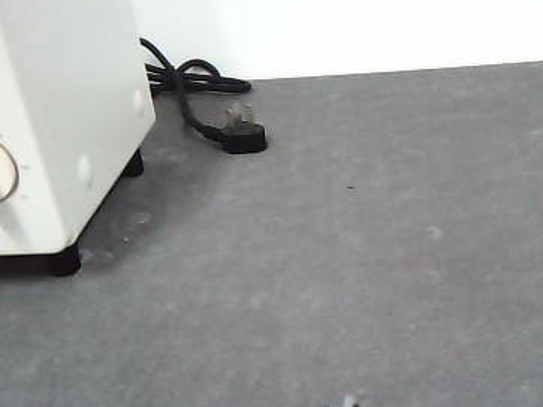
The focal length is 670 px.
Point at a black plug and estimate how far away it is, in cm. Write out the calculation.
Position in the image: (240, 136)
Opposite edges: (222, 128), (264, 128)
Apparent span = 264 - 222 = 42 px
Actual span ≈ 3.6 cm
Distance from the camera = focal length · actual span / apparent span = 670 · 3.6 / 42 = 57.4 cm
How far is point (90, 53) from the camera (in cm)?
40.5
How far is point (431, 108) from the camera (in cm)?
62.9
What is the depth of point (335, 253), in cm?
41.7
